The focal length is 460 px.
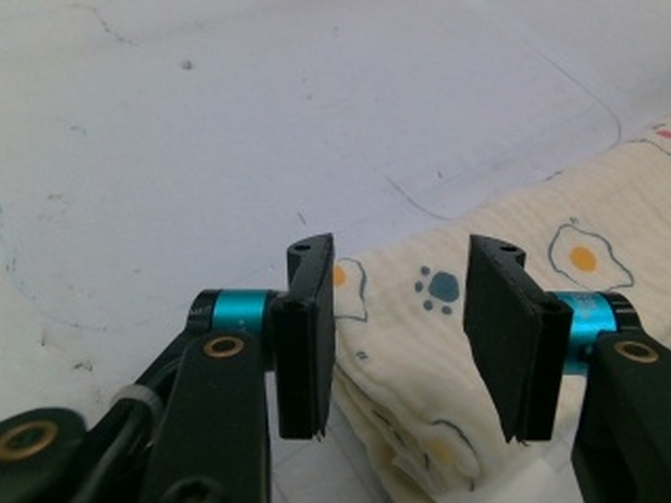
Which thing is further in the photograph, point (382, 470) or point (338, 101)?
point (338, 101)

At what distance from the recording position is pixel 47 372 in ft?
0.432

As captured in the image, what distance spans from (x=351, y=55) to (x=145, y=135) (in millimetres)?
114

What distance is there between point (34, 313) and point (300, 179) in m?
0.101

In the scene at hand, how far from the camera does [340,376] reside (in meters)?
0.126

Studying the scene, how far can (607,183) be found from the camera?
0.176 metres

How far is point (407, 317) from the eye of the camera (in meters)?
0.136

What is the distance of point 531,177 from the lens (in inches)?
8.02

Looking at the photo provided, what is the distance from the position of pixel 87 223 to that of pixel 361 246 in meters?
0.096

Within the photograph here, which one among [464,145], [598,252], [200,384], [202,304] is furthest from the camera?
[464,145]

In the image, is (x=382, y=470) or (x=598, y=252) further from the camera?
(x=598, y=252)

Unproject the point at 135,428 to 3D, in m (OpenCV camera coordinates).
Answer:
(-0.027, 0.024, 0.063)

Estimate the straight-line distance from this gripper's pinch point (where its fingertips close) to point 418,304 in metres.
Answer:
0.030

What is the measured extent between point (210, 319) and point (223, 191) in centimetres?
10.4

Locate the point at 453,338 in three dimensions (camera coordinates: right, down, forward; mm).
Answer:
(35, 26, 133)

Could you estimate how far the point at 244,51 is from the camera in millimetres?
228

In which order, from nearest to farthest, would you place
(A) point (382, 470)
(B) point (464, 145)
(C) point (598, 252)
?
(A) point (382, 470), (C) point (598, 252), (B) point (464, 145)

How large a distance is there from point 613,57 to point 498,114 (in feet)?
0.389

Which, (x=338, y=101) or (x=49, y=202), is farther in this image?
(x=338, y=101)

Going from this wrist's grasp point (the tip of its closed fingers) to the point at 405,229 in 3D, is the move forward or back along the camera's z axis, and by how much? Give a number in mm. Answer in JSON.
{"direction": "forward", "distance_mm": 64}

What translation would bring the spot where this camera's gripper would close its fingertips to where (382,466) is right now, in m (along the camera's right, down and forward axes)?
(-0.002, 0.050, 0.008)

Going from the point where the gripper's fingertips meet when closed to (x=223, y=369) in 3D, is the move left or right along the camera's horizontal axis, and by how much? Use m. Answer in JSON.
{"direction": "left", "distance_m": 0.031}

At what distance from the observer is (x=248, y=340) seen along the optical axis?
0.072 meters

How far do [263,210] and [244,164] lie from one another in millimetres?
25

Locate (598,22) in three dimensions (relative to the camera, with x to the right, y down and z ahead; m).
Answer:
(0.182, -0.159, 0.303)

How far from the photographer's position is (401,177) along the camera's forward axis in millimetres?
193

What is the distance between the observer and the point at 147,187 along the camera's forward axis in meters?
0.173
